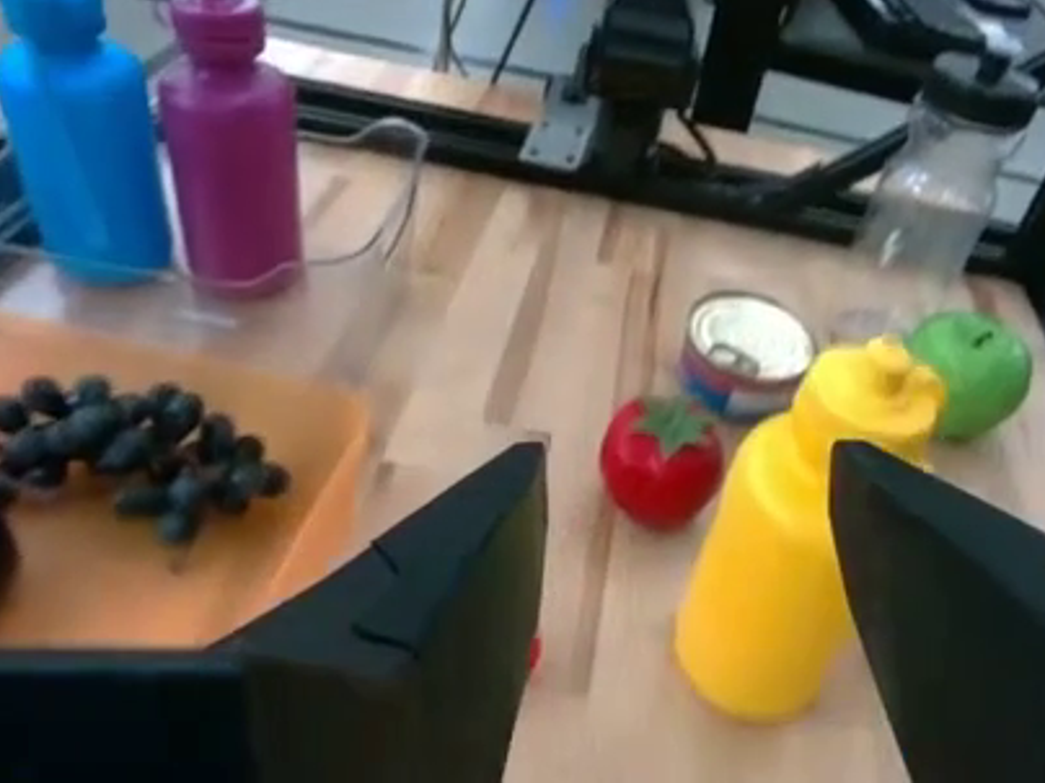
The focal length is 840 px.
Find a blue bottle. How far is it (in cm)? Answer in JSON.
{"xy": [71, 76], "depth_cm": 44.5}
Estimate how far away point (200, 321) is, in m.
0.52
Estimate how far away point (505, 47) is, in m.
2.98
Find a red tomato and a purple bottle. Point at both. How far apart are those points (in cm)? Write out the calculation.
Red tomato: pixel (660, 445), depth ≈ 42.2 cm
Purple bottle: pixel (226, 94), depth ≈ 46.3 cm
Difference in the image plane ≈ 30.5 cm
Depth difference = 46.3 - 42.2 = 4.1 cm
Total distance = sqrt(difference in the image plane^2 + depth difference^2) = sqrt(30.5^2 + 4.1^2) = 30.8 cm
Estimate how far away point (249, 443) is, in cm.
41.1
